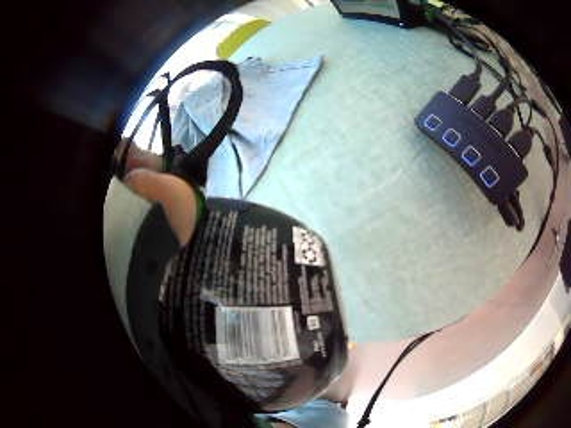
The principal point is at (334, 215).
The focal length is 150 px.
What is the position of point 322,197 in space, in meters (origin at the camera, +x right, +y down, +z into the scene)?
(-0.013, -0.020, 0.152)

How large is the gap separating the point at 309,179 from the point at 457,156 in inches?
5.57

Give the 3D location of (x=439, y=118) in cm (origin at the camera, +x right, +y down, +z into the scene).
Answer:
(8.1, -7.5, 7.6)

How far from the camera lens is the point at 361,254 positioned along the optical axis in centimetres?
15.0

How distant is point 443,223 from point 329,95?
0.176m

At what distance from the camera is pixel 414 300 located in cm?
13.5

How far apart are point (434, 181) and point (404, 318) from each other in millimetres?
166

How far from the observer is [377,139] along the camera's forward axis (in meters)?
0.122

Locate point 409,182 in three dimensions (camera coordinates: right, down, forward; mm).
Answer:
(69, -30, 122)

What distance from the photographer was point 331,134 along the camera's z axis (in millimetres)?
134

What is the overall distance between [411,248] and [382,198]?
58 mm

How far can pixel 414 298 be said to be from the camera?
134mm

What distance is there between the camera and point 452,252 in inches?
4.46

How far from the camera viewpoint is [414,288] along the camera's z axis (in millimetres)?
133

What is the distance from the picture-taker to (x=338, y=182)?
14.4 cm

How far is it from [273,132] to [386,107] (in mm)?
130

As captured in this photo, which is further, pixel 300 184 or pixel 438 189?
pixel 300 184

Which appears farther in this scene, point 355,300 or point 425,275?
point 355,300

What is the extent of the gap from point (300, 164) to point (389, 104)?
0.114 m

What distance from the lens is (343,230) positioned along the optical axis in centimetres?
15.3

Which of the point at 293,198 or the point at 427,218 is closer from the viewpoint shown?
the point at 427,218
